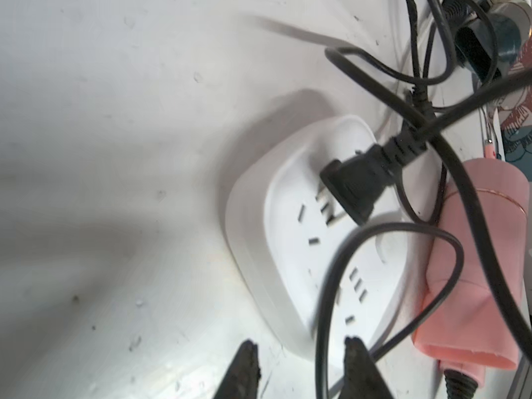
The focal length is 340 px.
On which side of the gripper does the black plug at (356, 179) appear in the picture, right or left?
right
In which vertical direction within the image would the gripper move toward the black plug?
up
So if the black plug at (356, 179) were to go to where the white square power strip at (287, 223) is, what's that move in the camera's left/right, up/down and forward/back? Answer in centimetres. Count left and down and forward as positive.
[2.8, 1.6, 0.0]
